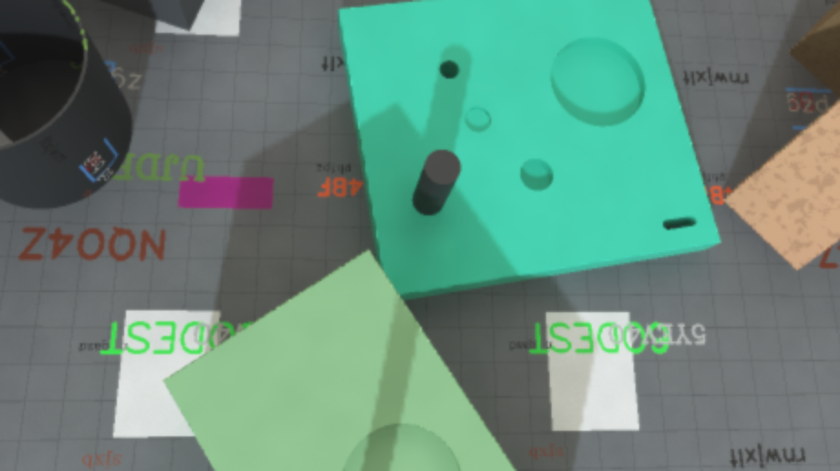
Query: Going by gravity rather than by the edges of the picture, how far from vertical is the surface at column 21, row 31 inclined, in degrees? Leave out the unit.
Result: 0
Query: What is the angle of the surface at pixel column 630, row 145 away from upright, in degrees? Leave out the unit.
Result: 90
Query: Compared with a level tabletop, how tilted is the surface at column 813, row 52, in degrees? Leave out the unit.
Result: 90
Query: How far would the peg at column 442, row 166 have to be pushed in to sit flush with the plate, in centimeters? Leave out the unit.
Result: 5
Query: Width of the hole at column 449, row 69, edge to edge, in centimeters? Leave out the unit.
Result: 1
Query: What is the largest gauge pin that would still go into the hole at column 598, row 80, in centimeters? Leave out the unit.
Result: 5
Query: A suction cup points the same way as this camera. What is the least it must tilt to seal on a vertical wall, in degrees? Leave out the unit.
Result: 75
